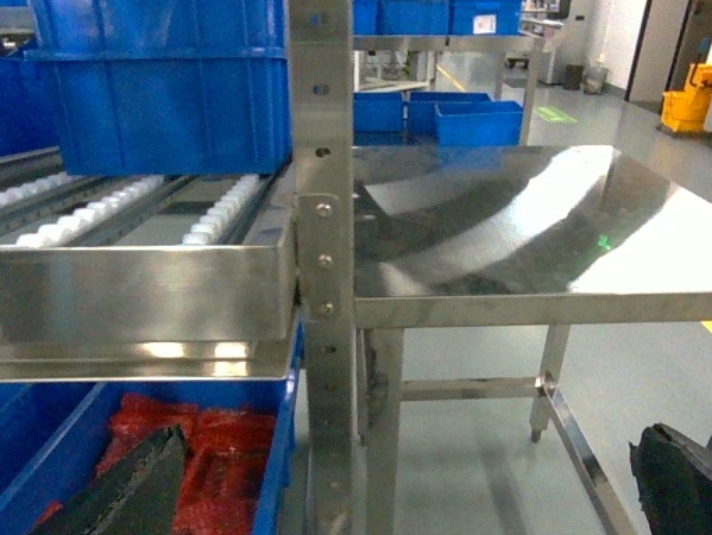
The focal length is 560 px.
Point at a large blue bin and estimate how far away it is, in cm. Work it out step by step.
Position in the image: (228, 99)
Endpoints: (159, 57), (160, 173)
Span in pixels = √((160 − 159)² + (173 − 57)²) = 116 px
Real span ≈ 15.5 cm
Depth = focal length × real span / span in pixels = 560 × 15.5 / 116 = 74.8 cm
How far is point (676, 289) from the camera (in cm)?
59.6
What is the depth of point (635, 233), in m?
0.73
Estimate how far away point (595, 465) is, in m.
1.16
